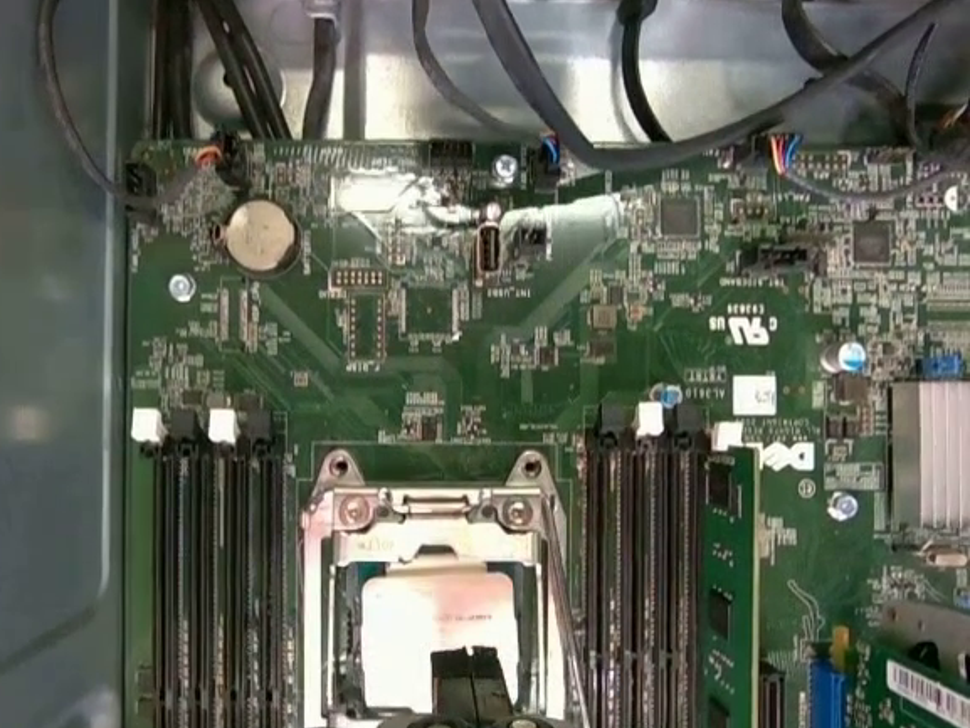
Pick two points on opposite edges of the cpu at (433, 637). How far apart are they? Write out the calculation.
True span ≈ 4.3 cm
Endpoints: (362, 637), (516, 637)
Span in pixels = 516 − 362 = 154 px
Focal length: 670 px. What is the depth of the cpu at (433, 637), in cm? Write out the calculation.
Depth = focal length × true span / span in pixels = 670 × 4.3 / 154 = 18.7 cm
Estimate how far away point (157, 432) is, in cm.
17.7
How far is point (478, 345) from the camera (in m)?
0.195
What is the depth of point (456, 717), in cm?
12.3
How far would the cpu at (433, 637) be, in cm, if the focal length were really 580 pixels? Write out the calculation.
Depth = focal length × true span / span in pixels = 580 × 4.3 / 154 = 16.2 cm
